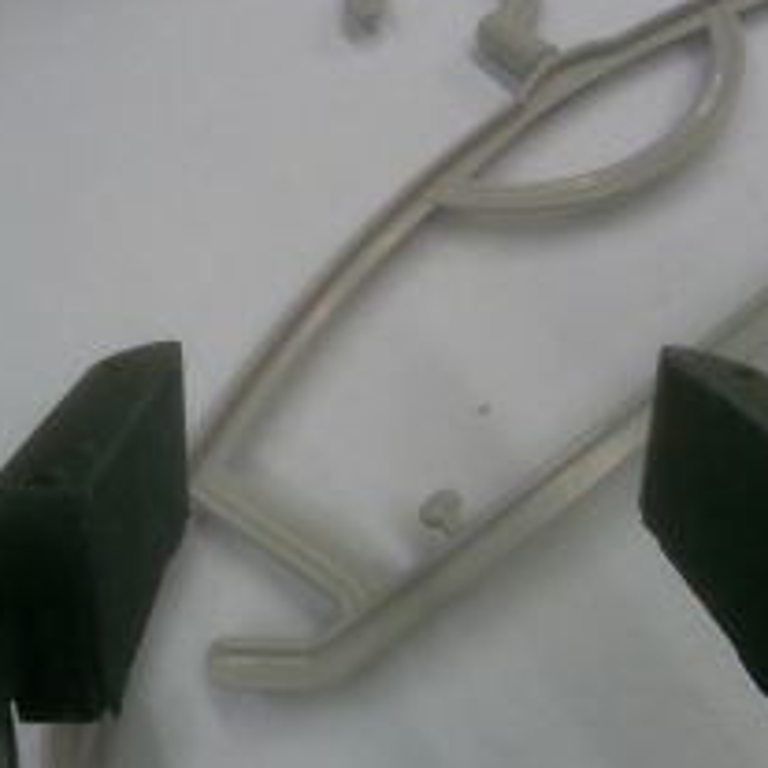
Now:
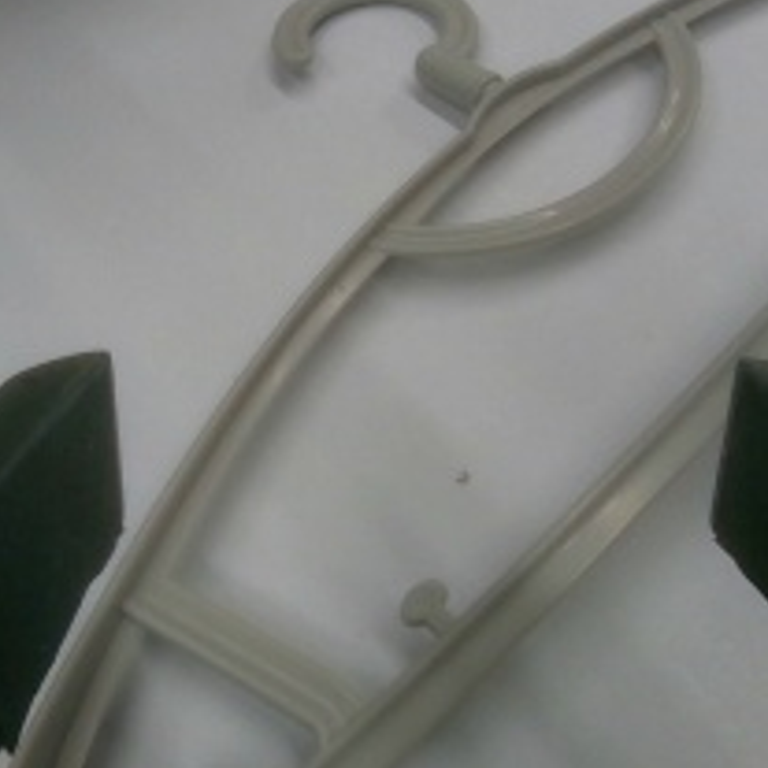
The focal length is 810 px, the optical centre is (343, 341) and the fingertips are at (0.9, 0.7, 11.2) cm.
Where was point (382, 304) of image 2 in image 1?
[427, 248]
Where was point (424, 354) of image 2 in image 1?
[460, 297]
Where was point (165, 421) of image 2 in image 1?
[223, 328]
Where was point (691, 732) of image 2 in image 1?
[656, 637]
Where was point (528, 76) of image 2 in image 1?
[582, 50]
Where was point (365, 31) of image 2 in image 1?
out of view
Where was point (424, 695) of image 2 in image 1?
[431, 584]
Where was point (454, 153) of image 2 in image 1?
[505, 118]
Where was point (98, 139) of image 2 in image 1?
[175, 72]
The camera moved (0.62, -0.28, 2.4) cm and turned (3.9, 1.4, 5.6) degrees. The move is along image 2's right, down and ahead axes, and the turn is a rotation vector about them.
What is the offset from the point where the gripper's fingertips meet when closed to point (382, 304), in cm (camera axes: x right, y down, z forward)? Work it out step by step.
Match in image 1: (427, 248)
Lens distortion: small
Corrected for the turn = (427, 248) rotated by (-3.9, -1.4, -5.6) degrees = (400, 297)
Parallax in x = 400 - 382 = 18 px
Pixels from centre = 400 - 343 = 57 px
Depth = (focal length * move right - pixels from centre * move ahead) / parallax = (810 * 0.62 - 57 * 2.4) / 18 = (502.2 - 136.8) / 18 = 365.4 / 18 = 20.3 cm
Right of the camera = (x - centre x) * depth / focal length = (382 - 343) * 20.3 / 810 = 1.0 cm
Down from the camera = (y - centre y) * depth / focal length = (304 - 341) * 20.3 / 810 = -0.9 cm
Offset = (right, down, depth) - fingertips = (1.0, -0.9, 20.3) - (0.9, 0.7, 11.2) = (0.1, -1.6, 9.1) cm
Between the fingers? no
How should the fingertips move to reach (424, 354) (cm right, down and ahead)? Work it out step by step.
Match in image 1: (460, 297)
Lens distortion: small
Corrected for the turn = (460, 297) rotated by (-3.9, -1.4, -5.6) degrees = (438, 342)
Parallax in x = 438 - 424 = 14 px
Pixels from centre = 438 - 343 = 95 px
Depth = (focal length * move right - pixels from centre * move ahead) / parallax = (810 * 0.62 - 95 * 2.4) / 14 = (502.2 - 228) / 14 = 274.2 / 14 = 19.6 cm
Right of the camera = (x - centre x) * depth / focal length = (424 - 343) * 19.6 / 810 = 2.0 cm
Down from the camera = (y - centre y) * depth / focal length = (354 - 341) * 19.6 / 810 = 0.3 cm
Offset = (right, down, depth) - fingertips = (2.0, 0.3, 19.6) - (0.9, 0.7, 11.2) = (1.1, -0.4, 8.4) cm
Between the fingers? no
